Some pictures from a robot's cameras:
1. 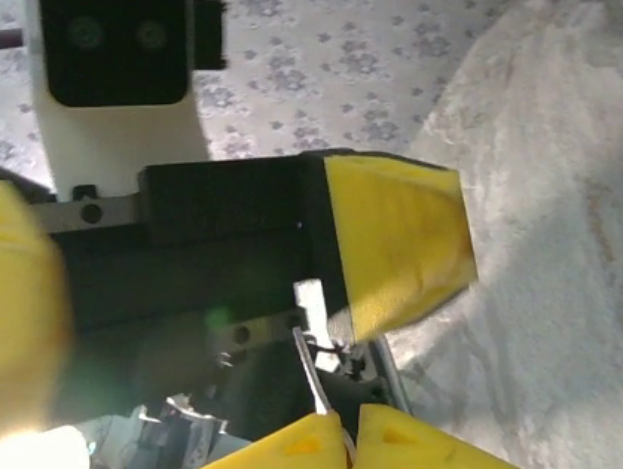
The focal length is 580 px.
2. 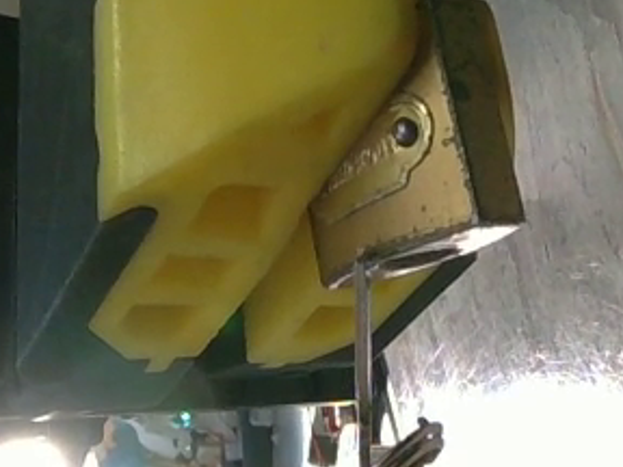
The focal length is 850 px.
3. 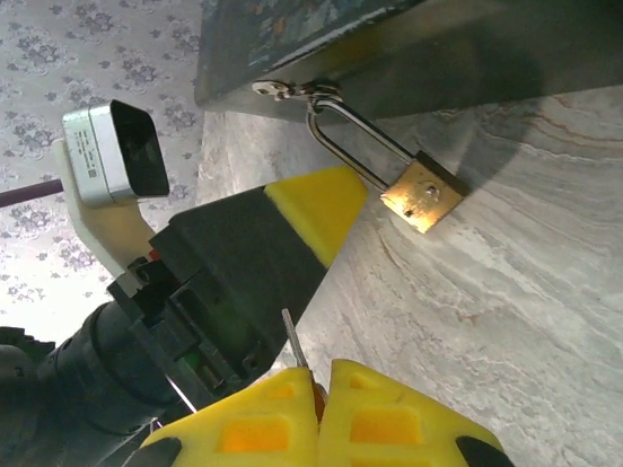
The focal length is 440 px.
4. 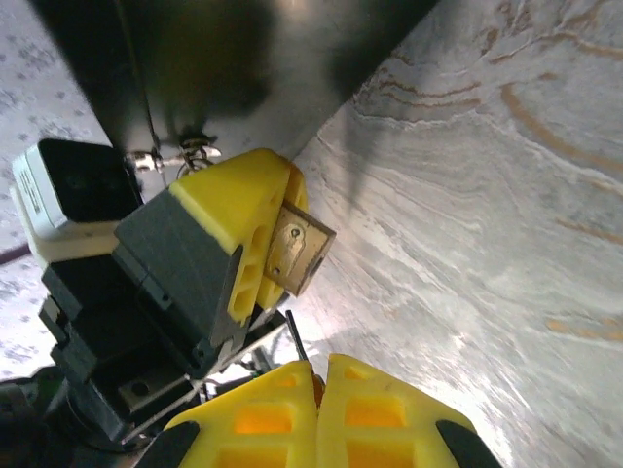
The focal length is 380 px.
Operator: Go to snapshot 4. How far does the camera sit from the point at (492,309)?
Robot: It's roughly 9.4 centimetres from the lens.
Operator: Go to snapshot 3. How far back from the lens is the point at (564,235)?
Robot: I'd say 14.2 centimetres.
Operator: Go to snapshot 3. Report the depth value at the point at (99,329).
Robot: Roughly 19.3 centimetres from the viewpoint.
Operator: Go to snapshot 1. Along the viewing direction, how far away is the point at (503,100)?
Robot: I'd estimate 51.9 centimetres.
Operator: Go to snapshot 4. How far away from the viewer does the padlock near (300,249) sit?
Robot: The depth is 14.2 centimetres.
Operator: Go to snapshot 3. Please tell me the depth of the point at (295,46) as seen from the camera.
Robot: I'd say 13.3 centimetres.
